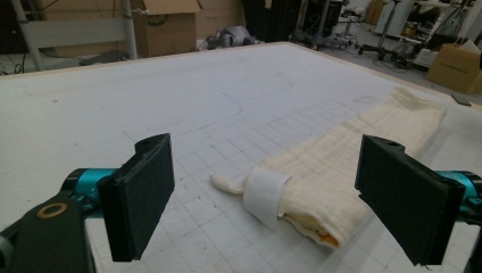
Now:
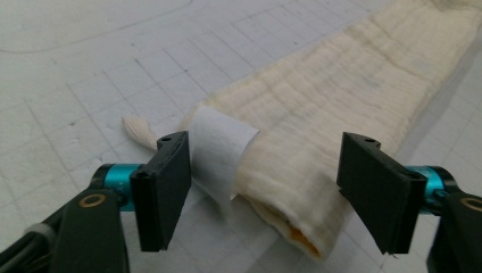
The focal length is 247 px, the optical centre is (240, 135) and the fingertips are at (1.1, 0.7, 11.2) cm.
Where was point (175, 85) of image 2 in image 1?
[237, 159]
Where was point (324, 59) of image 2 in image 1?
[330, 141]
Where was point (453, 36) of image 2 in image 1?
[419, 126]
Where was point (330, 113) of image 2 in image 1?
[337, 171]
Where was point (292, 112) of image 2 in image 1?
[312, 170]
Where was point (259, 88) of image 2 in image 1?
[291, 157]
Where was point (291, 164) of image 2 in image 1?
[314, 195]
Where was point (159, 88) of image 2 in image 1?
[228, 160]
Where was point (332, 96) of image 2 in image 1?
[337, 162]
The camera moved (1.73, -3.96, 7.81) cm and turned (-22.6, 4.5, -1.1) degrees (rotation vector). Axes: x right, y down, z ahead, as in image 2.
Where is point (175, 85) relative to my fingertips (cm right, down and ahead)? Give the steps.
Match in image 1: (237, 159)
Lens distortion: small
Without the rotation = (237, 159) rotated by (22.6, -4.5, 1.1) degrees = (217, 59)
Shift in x = 217 - 175 = 42 px
Pixels from centre = 217 - 240 = -23 px
Depth = (focal length * move right - pixels from centre * move ahead) / shift = (247 * 1.73 - (-23) * 7.81) / 42 = (427.31 - (-179.63)) / 42 = 606.94 / 42 = 14.5 cm
Right of the camera = (x - centre x) * depth / focal length = (175 - 240) * 14.5 / 247 = -3.8 cm
Down from the camera = (y - centre y) * depth / focal length = (85 - 135) * 14.5 / 247 = -2.9 cm
From the fingertips = (right, down, depth) - fingertips = (-3.8, -2.9, 14.5) - (1.1, 0.7, 11.2) = (-4.9, -3.6, 3.3) cm
Between the fingers? no
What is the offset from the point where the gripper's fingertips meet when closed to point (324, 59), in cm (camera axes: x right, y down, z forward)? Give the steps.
Match in image 1: (330, 141)
Lens distortion: small
Without the rotation = (330, 141) rotated by (22.6, -4.5, 1.1) degrees = (315, 42)
Shift in y = 42 - 59 = -17 px
Pixels from centre = 42 - 135 = -93 px
Depth = (focal length * move down - pixels from centre * move ahead) / shift = (247 * (-3.96) - (-93) * 7.81) / (-17) = (-978.12 - (-726.33)) / (-17) = -251.79 / (-17) = 14.8 cm
Right of the camera = (x - centre x) * depth / focal length = (324 - 240) * 14.8 / 247 = 5.0 cm
Down from the camera = (y - centre y) * depth / focal length = (59 - 135) * 14.8 / 247 = -4.6 cm
From the fingertips = (right, down, depth) - fingertips = (5.0, -4.6, 14.8) - (1.1, 0.7, 11.2) = (3.9, -5.3, 3.6) cm
Between the fingers? no
